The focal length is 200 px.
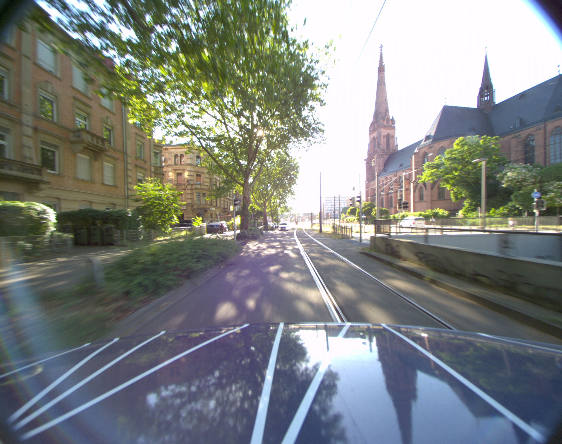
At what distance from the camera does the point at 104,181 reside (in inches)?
691

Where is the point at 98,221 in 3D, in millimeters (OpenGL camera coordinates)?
(-12931, 192, -13863)

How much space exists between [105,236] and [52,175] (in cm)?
617

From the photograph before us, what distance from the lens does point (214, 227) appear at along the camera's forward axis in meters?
28.4

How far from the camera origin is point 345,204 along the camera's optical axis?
44406 millimetres

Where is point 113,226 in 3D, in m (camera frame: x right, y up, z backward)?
(-10.85, -0.13, -12.72)

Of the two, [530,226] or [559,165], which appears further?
[559,165]

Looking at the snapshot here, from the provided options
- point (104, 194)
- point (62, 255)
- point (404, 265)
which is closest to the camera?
point (404, 265)

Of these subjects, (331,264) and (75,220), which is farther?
(75,220)

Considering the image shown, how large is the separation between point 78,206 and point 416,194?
6558 cm

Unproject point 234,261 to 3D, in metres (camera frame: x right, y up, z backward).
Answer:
(-2.13, -1.65, -8.78)

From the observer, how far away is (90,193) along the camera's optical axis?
629 inches

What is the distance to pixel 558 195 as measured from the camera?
24396 millimetres

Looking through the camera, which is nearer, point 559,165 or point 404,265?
point 404,265

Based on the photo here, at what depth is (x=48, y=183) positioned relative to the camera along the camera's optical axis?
1218 centimetres

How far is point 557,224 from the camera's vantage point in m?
26.0

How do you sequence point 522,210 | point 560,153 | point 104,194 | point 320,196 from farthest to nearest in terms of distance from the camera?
point 560,153, point 522,210, point 320,196, point 104,194

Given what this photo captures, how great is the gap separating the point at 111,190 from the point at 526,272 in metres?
28.3

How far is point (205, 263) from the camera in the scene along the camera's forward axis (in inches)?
240

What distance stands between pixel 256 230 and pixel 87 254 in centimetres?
1300

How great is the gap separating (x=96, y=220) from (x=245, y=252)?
32.8ft

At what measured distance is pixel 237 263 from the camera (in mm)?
8271

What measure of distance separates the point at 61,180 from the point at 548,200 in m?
53.5
